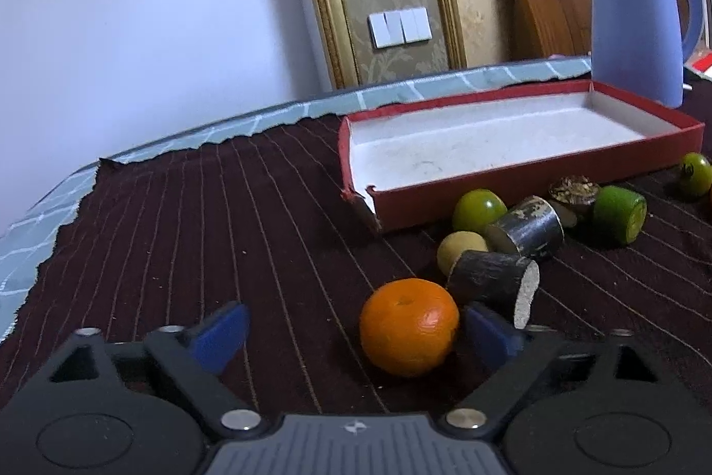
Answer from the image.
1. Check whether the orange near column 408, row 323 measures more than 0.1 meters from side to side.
no
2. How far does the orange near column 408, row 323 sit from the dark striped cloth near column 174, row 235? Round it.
About 25 centimeters apart.
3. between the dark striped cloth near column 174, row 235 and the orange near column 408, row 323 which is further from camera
Farther: the dark striped cloth
